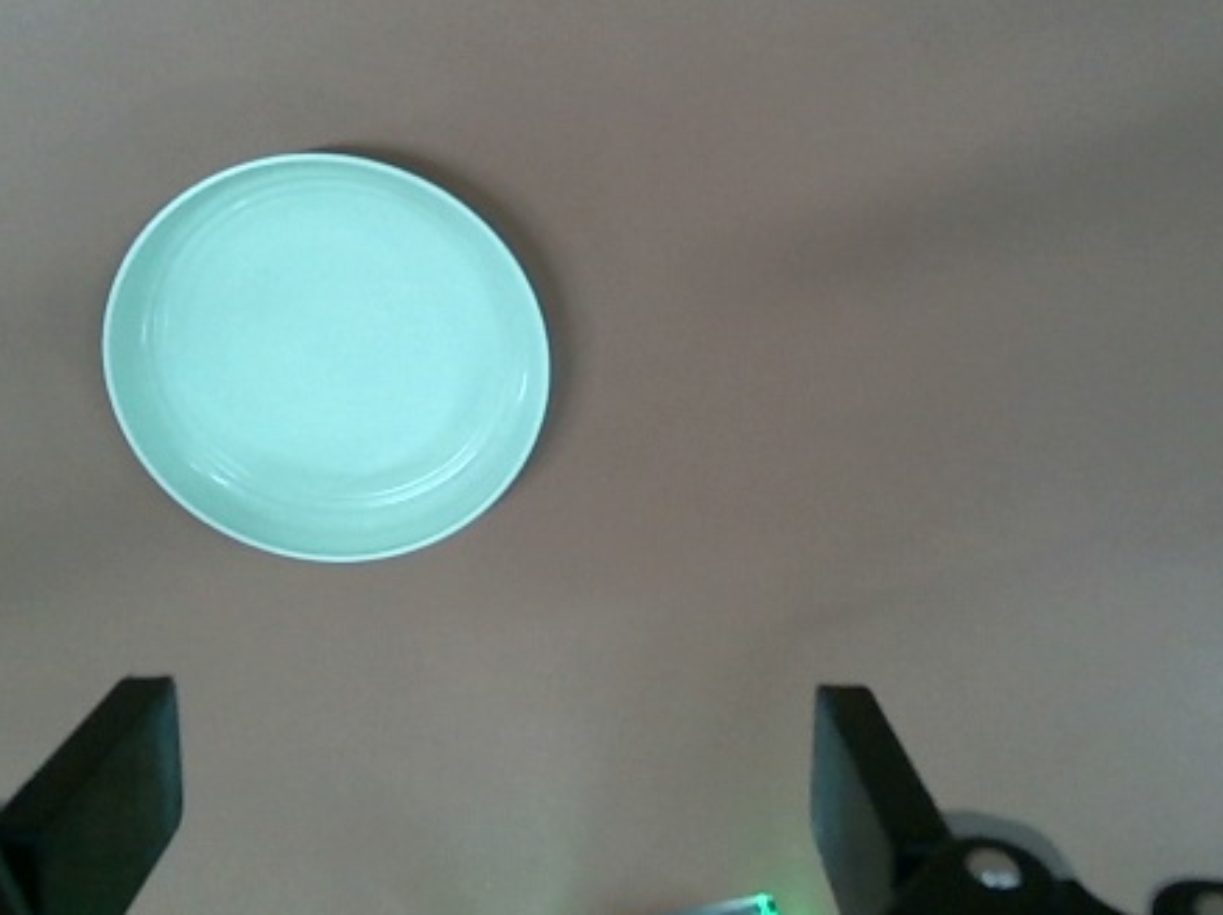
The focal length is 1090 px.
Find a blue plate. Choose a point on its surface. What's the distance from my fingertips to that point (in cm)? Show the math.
Where the fingertips would meet: pixel (506, 709), depth: about 16.4 cm
Blue plate: pixel (326, 337), depth: about 49.8 cm
Forward = object depth - fingertip depth = 49.8 - 16.4 = 33.4 cm
Right of the fingertips: about -10.5 cm
Down from the fingertips: about -5.0 cm
Total distance = sqrt(forward^2 + right^2 + down^2) = sqrt(33.4^2 + (-10.5)^2 + (-5.0)^2) = 35.4 cm
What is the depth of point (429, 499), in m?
0.522
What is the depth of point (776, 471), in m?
0.534
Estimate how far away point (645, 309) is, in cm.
50.2
